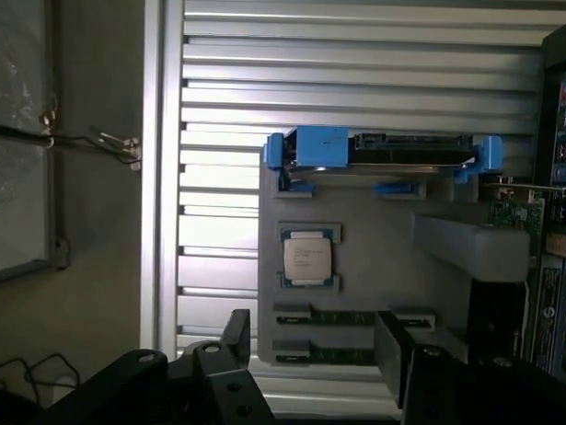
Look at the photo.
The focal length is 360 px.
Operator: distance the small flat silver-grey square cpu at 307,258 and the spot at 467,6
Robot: 270 mm
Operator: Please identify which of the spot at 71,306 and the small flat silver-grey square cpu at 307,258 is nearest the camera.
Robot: the small flat silver-grey square cpu at 307,258
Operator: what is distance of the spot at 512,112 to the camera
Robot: 333 mm
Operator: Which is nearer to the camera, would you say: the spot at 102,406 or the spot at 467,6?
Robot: the spot at 102,406
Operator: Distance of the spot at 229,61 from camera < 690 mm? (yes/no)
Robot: yes
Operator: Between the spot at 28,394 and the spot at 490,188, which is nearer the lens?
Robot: the spot at 490,188
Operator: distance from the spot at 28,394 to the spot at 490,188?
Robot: 1529 mm
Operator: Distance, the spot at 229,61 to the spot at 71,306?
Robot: 1161 mm
